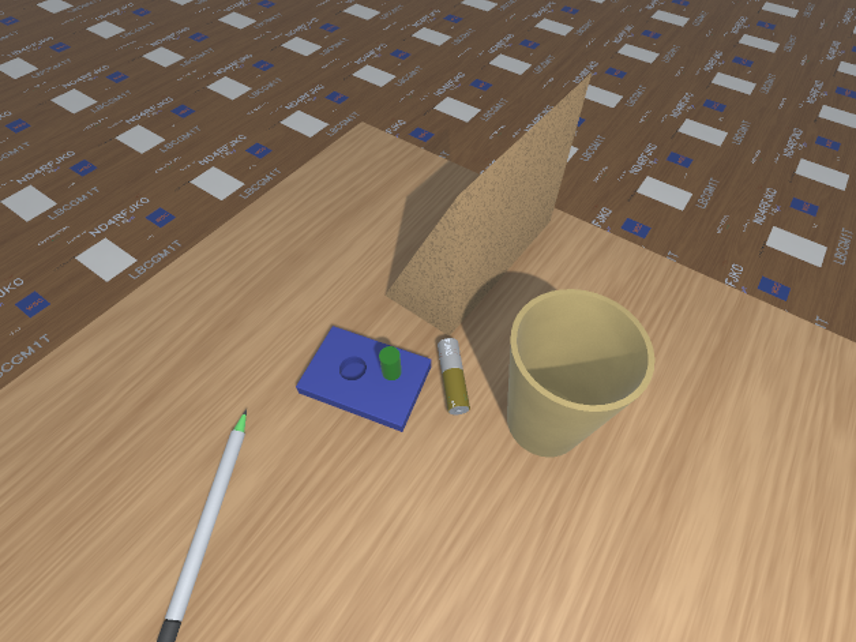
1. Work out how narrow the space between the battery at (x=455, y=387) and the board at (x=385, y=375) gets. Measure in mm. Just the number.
6
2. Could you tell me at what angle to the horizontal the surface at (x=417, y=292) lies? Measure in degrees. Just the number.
90
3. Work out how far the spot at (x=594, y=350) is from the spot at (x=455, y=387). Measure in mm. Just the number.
88
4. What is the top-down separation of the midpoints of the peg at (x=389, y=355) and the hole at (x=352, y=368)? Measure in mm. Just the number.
26
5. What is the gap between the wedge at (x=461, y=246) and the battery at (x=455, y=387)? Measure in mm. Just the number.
10
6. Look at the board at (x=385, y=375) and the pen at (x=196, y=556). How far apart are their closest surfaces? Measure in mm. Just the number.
33
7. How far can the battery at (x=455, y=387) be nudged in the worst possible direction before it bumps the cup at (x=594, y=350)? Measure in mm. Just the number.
23
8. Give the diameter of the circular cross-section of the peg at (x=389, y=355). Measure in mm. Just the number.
13
